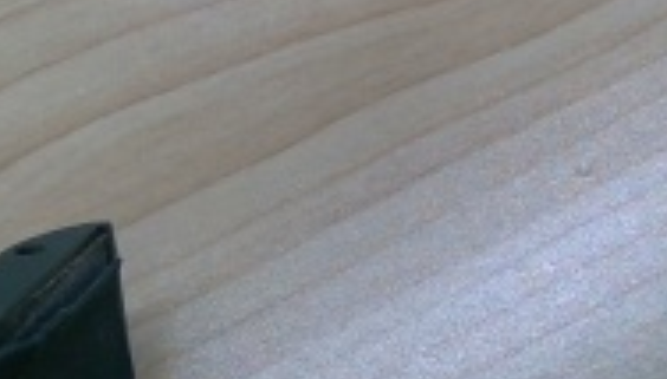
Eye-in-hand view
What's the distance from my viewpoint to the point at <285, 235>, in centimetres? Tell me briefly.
The point at <285, 235> has a depth from the camera of 11.4 centimetres.
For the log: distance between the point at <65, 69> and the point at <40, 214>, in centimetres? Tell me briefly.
The real-world distance between the point at <65, 69> and the point at <40, 214> is approximately 2.6 centimetres.
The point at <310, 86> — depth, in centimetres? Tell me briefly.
In camera coordinates, the point at <310, 86> has a depth of 12.6 centimetres.
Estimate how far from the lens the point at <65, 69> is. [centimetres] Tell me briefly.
From where the picture was taken, the point at <65, 69> is about 13.1 centimetres away.
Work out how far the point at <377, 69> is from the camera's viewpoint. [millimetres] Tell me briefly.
The estimated depth of the point at <377, 69> from the camera is 127 millimetres.
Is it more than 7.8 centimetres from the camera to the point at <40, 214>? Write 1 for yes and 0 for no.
1
